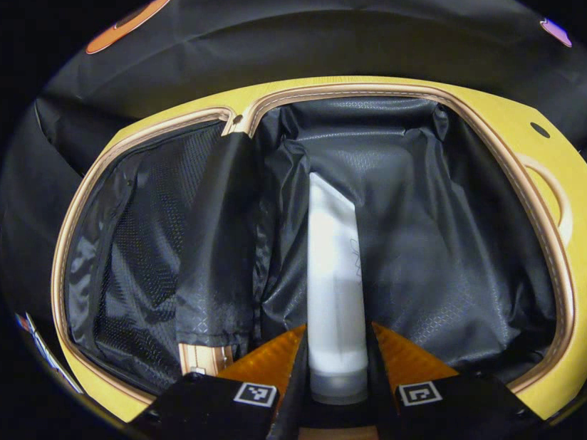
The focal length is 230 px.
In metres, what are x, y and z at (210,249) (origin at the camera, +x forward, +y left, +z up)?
(0.129, 0.051, -0.019)

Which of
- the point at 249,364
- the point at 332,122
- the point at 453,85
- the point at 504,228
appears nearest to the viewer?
the point at 249,364

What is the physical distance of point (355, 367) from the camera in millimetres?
94

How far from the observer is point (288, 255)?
0.604 feet

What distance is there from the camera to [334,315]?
0.401 ft

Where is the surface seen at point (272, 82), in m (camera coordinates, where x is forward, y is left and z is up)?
(0.353, 0.057, 0.294)

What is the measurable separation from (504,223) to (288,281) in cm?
18.4

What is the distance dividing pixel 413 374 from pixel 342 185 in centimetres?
18.1

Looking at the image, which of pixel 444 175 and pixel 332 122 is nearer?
pixel 444 175

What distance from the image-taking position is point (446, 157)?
0.19 m

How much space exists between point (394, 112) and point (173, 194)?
0.780 feet

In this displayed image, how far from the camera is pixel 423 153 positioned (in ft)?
0.67

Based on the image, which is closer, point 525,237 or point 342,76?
point 525,237

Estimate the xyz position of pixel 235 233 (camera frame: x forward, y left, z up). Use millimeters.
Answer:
(152, 40, -10)

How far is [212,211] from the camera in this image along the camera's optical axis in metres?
0.14

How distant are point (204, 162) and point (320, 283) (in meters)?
0.16

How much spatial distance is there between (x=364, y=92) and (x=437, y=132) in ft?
0.31

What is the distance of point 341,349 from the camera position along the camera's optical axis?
0.10m

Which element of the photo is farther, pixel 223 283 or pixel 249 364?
pixel 223 283

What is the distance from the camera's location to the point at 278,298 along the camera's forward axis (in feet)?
0.55

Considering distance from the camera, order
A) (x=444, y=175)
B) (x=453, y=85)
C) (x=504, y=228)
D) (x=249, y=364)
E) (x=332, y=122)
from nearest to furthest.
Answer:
(x=249, y=364) < (x=504, y=228) < (x=444, y=175) < (x=332, y=122) < (x=453, y=85)

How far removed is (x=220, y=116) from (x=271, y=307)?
21.3 centimetres

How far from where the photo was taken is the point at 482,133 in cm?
13.0
